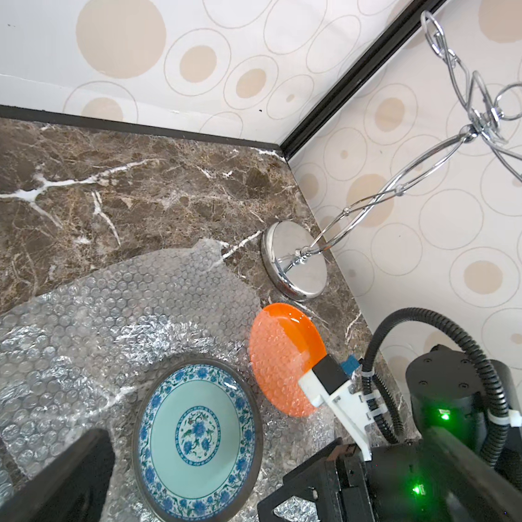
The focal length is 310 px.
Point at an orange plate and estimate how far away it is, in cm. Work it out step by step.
Pixel: (287, 349)
Endpoints: (276, 406), (295, 308)
Apparent size = sqrt((295 - 276)^2 + (406 - 308)^2) = 100 px
True size: about 14.5 cm
Depth = focal length * true size / apparent size = 310 * 14.5 / 100 = 45.0 cm
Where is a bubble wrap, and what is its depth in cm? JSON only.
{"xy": [64, 365], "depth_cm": 28.8}
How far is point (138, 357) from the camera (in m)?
0.33
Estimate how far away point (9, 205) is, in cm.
31.4
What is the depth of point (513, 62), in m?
0.49
